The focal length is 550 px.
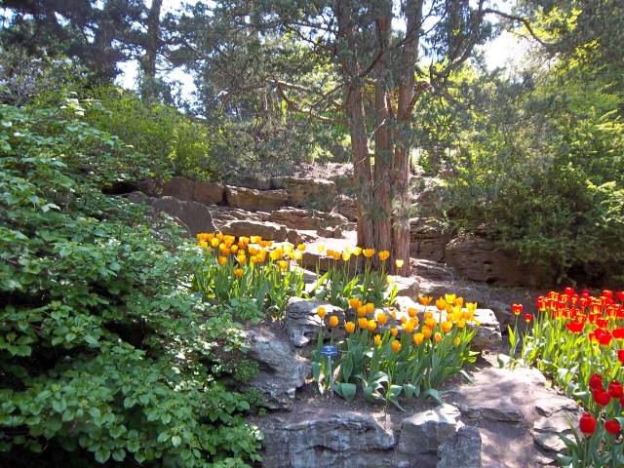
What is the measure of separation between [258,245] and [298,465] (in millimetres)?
2284

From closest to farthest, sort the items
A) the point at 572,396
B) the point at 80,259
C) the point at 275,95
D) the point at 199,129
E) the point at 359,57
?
the point at 80,259, the point at 572,396, the point at 359,57, the point at 275,95, the point at 199,129

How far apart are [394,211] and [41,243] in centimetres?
522

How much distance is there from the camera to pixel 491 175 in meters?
8.42

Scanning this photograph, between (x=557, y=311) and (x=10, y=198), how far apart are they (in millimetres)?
5049

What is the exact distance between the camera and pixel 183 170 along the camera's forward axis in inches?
391

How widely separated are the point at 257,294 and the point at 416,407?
1613 millimetres

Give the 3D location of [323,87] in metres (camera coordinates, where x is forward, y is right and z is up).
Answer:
(8.57, 0.18, 2.30)

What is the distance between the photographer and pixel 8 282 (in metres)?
2.53

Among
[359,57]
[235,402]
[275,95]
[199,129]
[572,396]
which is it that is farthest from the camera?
[199,129]

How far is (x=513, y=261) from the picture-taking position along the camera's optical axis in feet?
35.4

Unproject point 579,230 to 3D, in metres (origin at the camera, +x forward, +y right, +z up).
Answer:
(9.26, 4.53, 0.06)

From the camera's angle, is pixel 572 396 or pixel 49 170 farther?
pixel 572 396

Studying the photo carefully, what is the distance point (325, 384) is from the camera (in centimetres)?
425

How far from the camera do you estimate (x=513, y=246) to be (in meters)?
9.82

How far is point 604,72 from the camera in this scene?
26.7ft

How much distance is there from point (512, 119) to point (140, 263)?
5.43 meters

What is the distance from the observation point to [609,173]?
9539 millimetres

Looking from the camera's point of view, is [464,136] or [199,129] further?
[199,129]

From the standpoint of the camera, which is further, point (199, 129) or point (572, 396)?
point (199, 129)

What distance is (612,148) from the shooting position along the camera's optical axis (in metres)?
9.84

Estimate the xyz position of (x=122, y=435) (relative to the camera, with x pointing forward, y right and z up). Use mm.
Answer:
(2979, -1033, -1097)

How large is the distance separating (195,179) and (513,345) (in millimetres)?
6693
